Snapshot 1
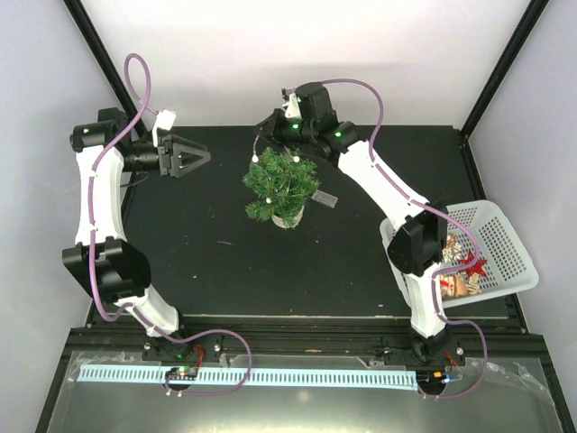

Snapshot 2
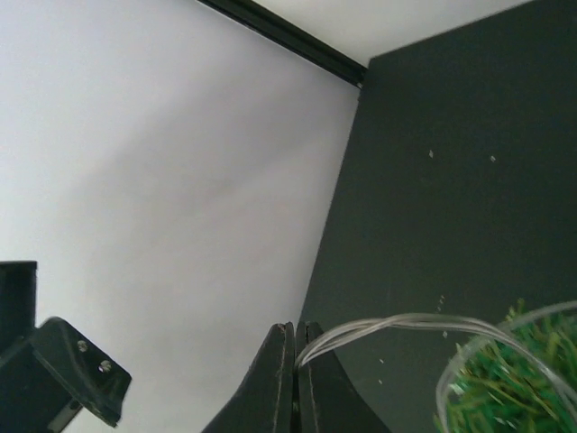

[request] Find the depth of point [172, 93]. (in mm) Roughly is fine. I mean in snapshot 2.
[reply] 538
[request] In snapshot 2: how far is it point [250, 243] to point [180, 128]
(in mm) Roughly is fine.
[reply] 230
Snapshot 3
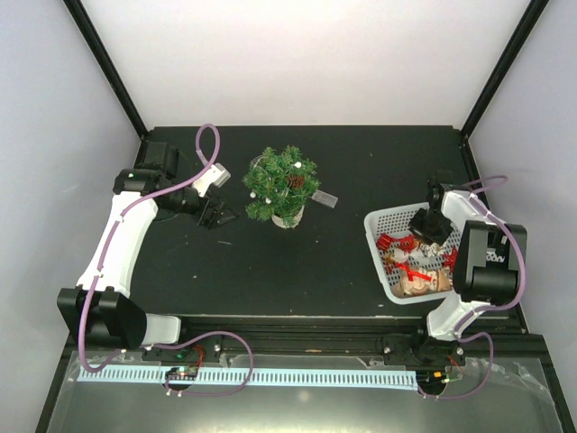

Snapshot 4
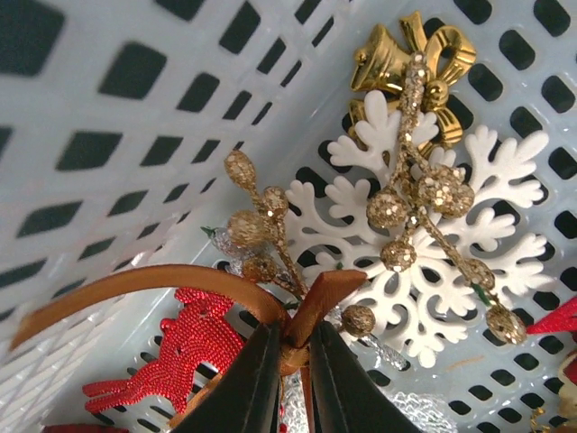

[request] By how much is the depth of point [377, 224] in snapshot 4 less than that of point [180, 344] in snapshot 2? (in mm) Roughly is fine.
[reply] 515
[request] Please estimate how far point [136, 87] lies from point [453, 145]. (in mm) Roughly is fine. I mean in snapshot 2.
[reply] 447
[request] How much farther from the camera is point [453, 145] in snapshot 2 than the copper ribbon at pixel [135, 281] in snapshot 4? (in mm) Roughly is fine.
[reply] 373
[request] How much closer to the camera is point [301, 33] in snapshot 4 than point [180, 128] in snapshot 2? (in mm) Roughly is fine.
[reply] 490
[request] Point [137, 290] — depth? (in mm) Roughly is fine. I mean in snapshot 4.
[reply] 69
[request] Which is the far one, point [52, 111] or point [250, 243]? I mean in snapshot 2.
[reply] point [250, 243]
